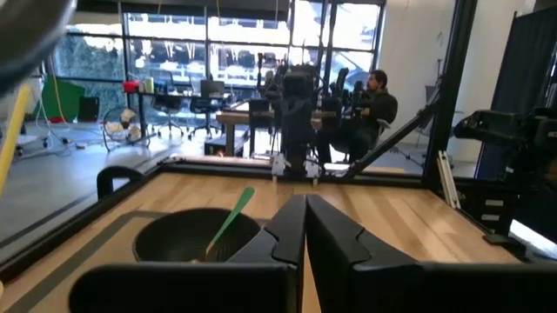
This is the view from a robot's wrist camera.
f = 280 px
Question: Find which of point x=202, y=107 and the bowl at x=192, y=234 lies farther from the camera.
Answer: Point x=202, y=107

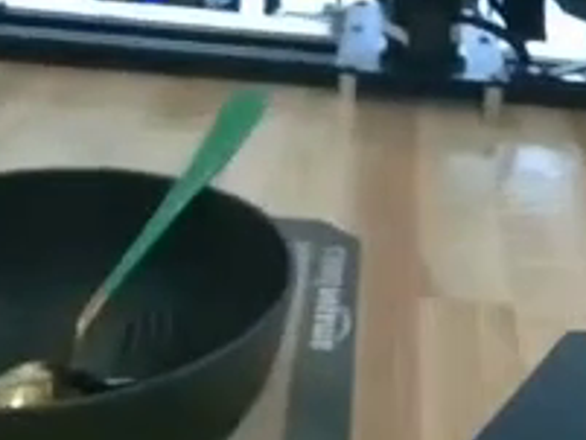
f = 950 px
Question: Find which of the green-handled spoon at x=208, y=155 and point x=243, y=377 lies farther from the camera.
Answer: The green-handled spoon at x=208, y=155

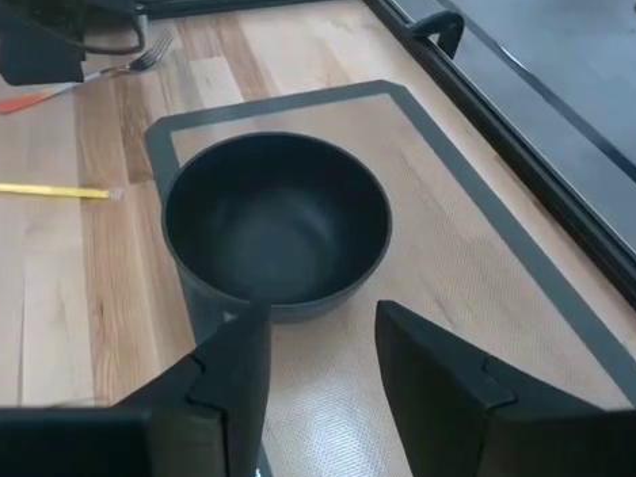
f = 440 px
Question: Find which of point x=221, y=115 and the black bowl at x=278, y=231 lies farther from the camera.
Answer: Point x=221, y=115

